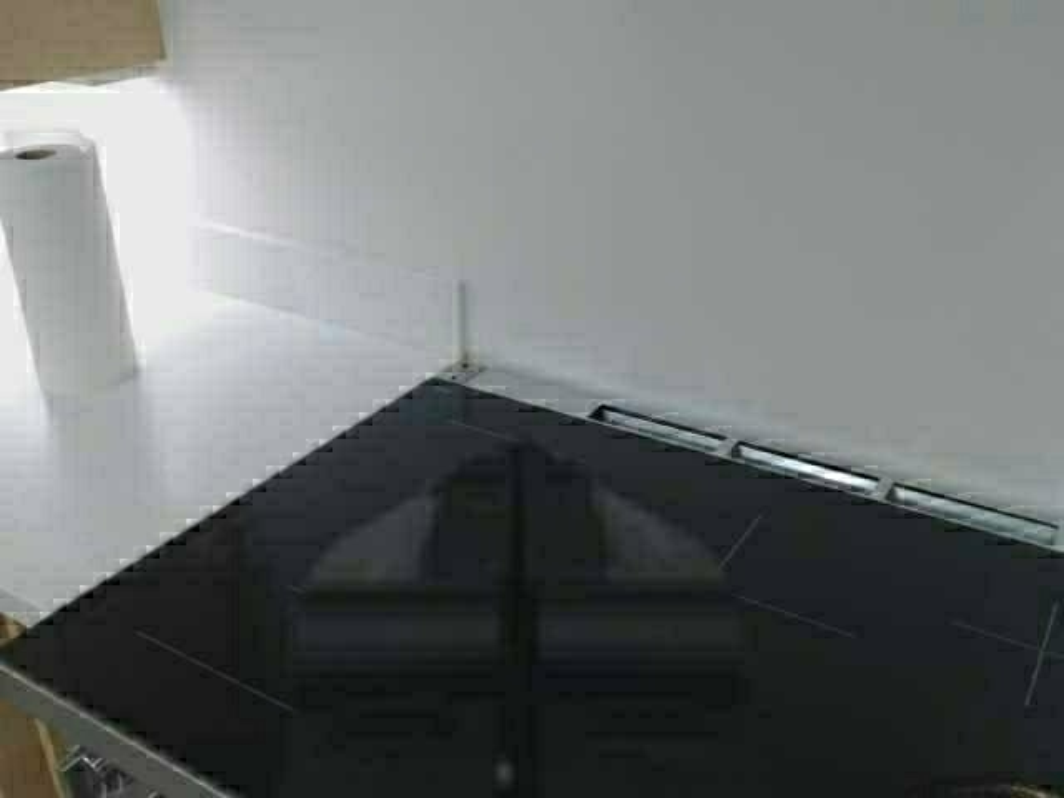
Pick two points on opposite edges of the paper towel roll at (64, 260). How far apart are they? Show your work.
Physical span ≈ 9.7 cm
Opposite edges: (14, 271), (116, 250)
Span in pixels = √((116 − 14)² + (271 − 250)²) = 104 px
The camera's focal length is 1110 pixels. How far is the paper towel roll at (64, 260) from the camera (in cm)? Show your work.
Depth = focal length × physical span ÷ span in pixels = 1110 × 9.7 ÷ 104 = 103.5 cm
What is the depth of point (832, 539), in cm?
89.3
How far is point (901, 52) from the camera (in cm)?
84.0
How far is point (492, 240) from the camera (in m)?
1.105
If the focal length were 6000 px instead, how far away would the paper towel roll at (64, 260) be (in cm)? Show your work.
Depth = focal length × physical span ÷ span in pixels = 6000 × 9.7 ÷ 104 = 559.6 cm
